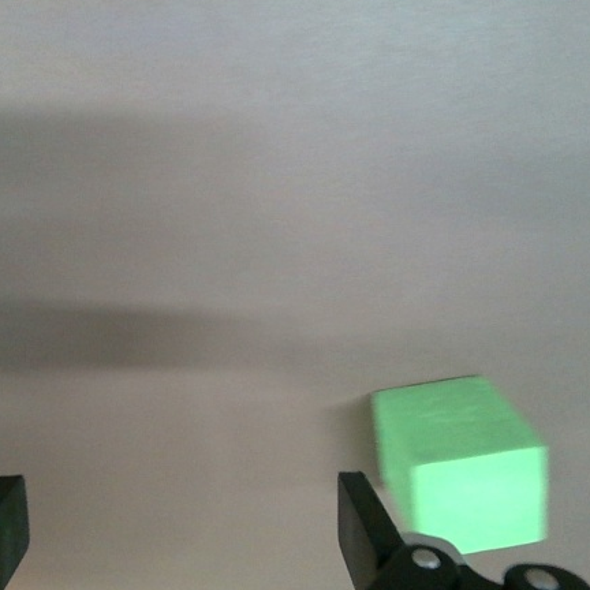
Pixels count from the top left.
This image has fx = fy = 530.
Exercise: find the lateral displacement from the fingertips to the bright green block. Right 12.2 centimeters
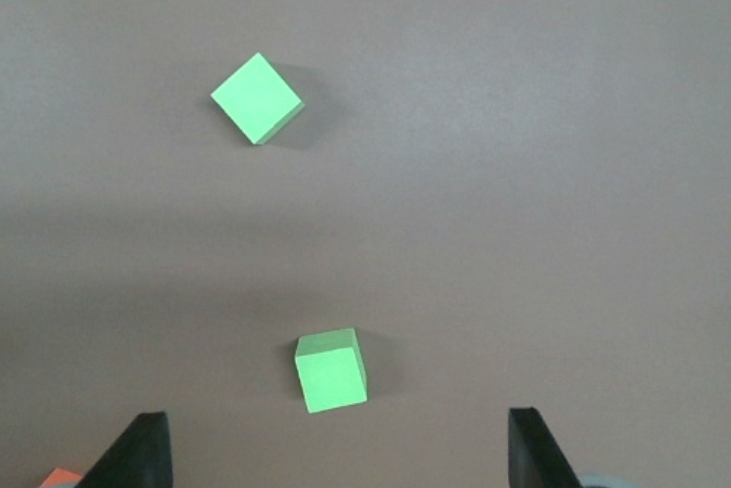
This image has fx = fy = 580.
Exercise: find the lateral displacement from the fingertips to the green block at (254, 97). Left 10.0 centimeters
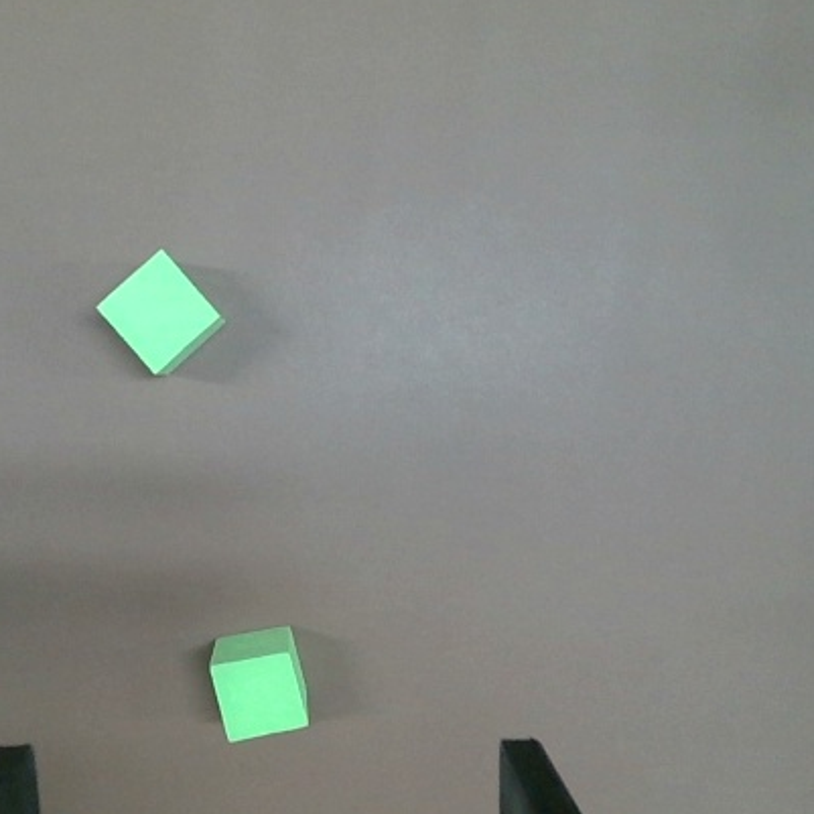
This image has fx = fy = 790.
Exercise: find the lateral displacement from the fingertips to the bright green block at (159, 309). Left 9.6 centimeters
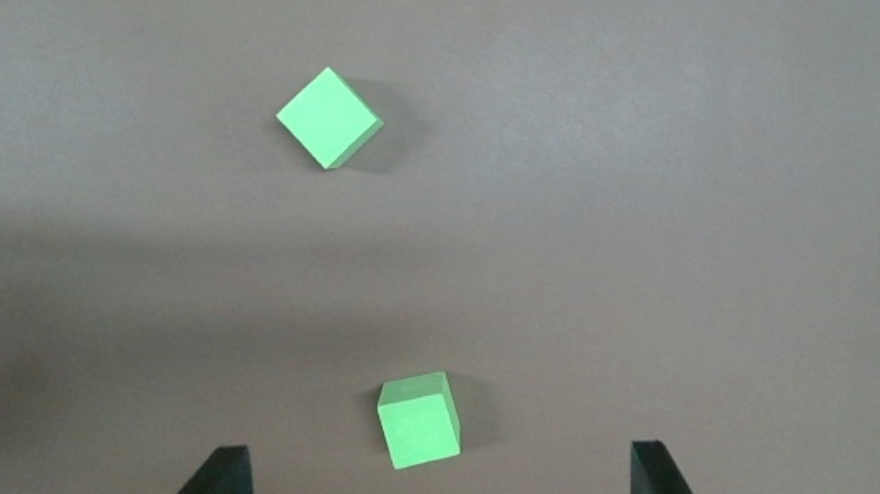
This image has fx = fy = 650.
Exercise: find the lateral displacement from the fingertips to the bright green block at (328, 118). Left 11.6 centimeters
